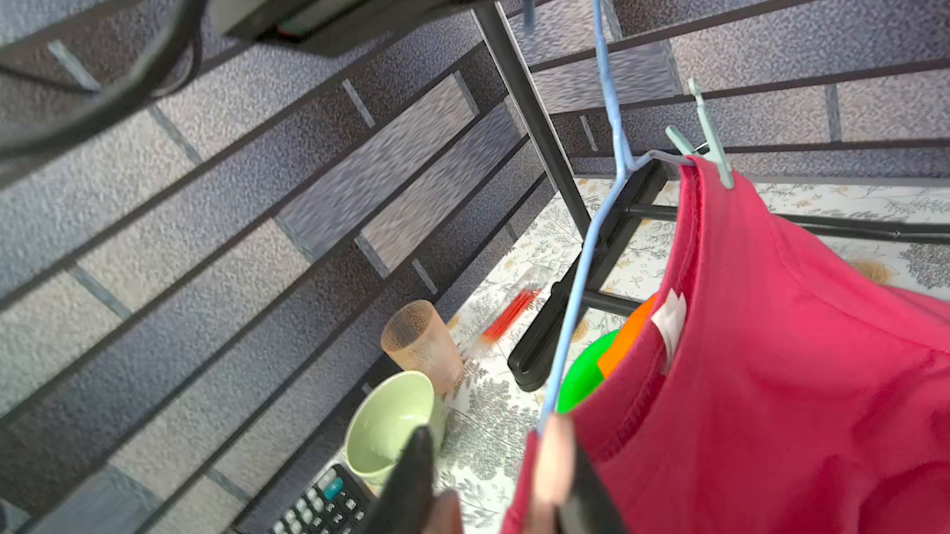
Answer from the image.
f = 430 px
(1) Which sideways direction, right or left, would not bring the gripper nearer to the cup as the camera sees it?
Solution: right
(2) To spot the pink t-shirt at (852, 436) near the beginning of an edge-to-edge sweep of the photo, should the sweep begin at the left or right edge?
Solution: right
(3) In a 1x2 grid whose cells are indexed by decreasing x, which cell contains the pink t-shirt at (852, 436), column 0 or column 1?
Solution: column 0
